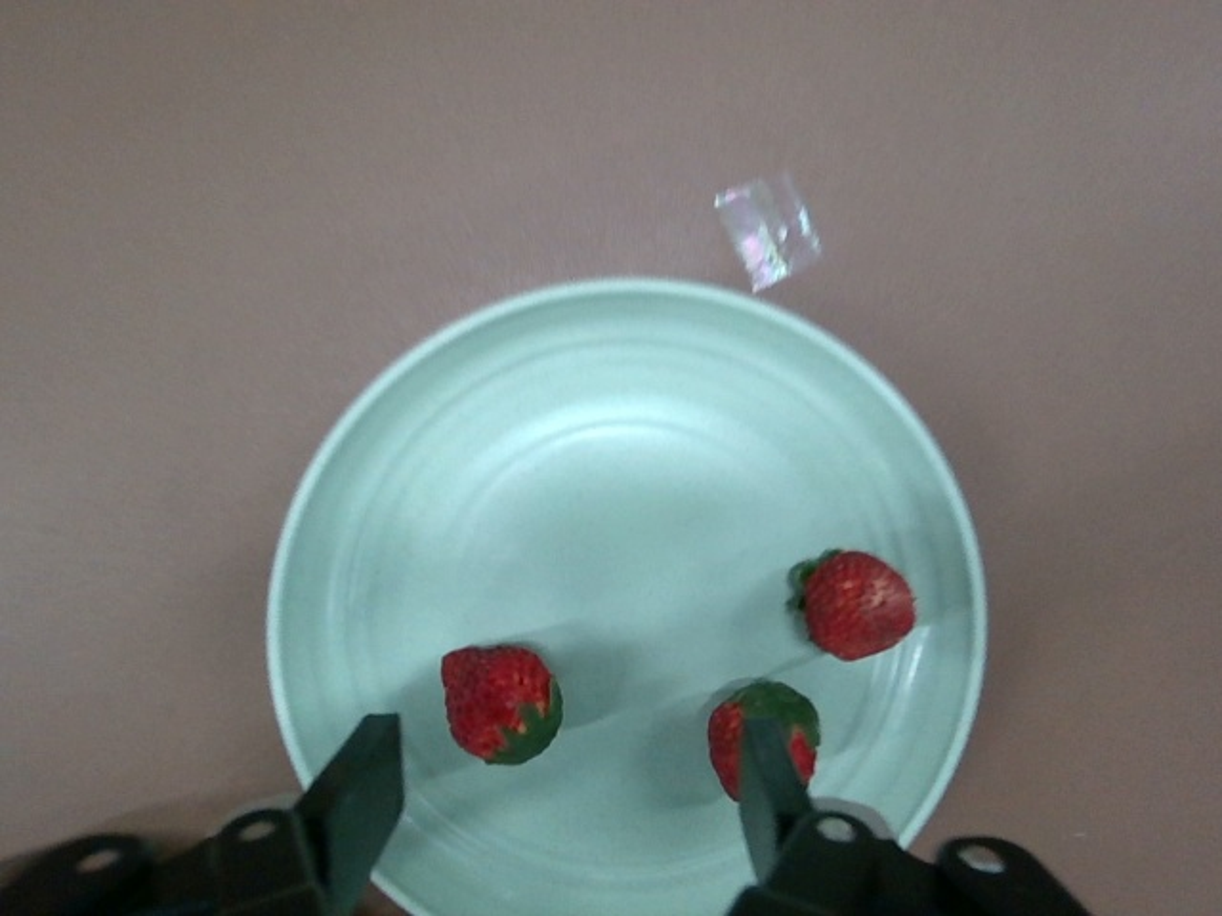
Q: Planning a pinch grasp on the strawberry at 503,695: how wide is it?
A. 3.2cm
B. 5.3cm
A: A
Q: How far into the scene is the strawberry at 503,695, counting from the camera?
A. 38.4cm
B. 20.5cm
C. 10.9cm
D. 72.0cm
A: B
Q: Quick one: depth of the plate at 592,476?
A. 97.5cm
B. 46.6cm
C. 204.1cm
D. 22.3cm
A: D
